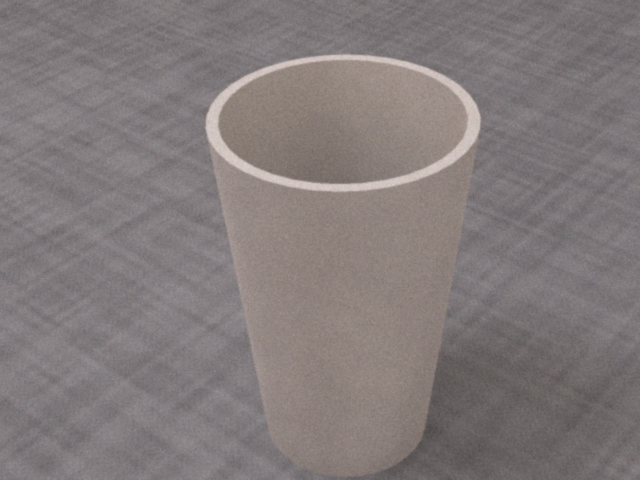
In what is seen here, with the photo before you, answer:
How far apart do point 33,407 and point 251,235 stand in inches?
4.47

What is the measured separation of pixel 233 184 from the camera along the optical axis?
0.265 metres

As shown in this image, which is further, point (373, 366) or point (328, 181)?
point (328, 181)

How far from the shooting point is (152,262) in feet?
1.318

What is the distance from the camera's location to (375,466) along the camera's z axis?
0.317 meters

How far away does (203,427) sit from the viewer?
1.098 feet

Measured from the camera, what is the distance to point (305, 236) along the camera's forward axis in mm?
261

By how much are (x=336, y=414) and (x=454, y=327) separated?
8.1cm

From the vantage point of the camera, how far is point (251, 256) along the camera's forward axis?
27.6cm

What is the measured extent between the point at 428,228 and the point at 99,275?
0.166 meters

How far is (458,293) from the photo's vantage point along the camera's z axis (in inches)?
15.10

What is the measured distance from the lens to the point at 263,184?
0.256 meters

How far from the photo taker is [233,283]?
15.38 inches

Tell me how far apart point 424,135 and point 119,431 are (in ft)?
0.411

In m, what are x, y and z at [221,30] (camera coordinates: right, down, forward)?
(-0.048, -0.102, 0.555)

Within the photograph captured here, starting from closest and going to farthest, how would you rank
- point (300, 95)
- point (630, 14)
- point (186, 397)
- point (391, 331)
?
1. point (391, 331)
2. point (300, 95)
3. point (186, 397)
4. point (630, 14)

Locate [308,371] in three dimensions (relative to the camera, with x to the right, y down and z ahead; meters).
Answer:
(-0.003, 0.034, 0.291)

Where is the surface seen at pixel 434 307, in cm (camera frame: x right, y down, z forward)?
(2.9, 1.7, 28.9)

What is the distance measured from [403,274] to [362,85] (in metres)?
0.061

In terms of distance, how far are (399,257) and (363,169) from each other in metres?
0.056

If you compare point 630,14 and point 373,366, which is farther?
point 630,14

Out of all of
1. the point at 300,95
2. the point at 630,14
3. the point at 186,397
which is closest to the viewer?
the point at 300,95
